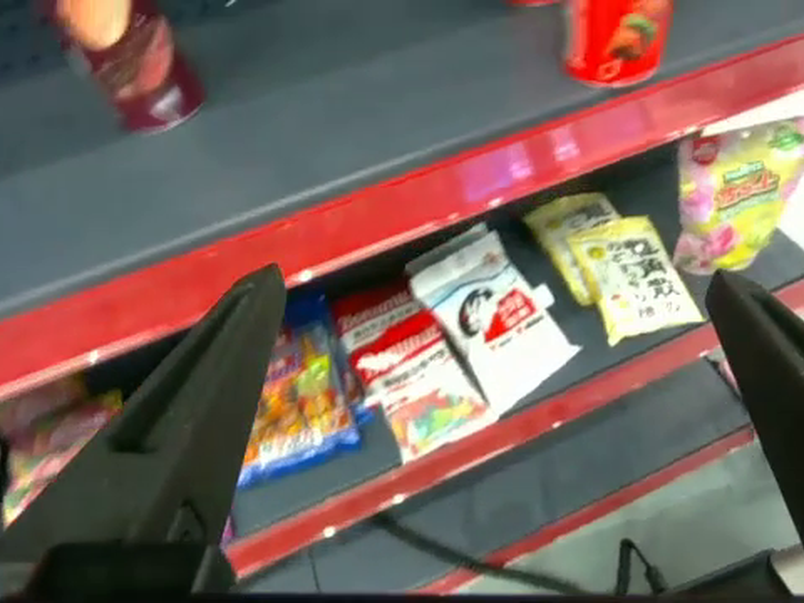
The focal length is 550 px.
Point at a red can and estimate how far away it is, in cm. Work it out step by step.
Pixel: (617, 27)
Edge pixels: (568, 43), (664, 43)
Size in pixels = 664 − 568 = 96 px
True size ≈ 6.0 cm
Distance from the camera = focal length × true size / size in pixels = 550 × 6.0 / 96 = 34.4 cm
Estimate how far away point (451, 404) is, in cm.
66.5
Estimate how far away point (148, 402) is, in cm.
8.5
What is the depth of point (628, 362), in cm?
70.3
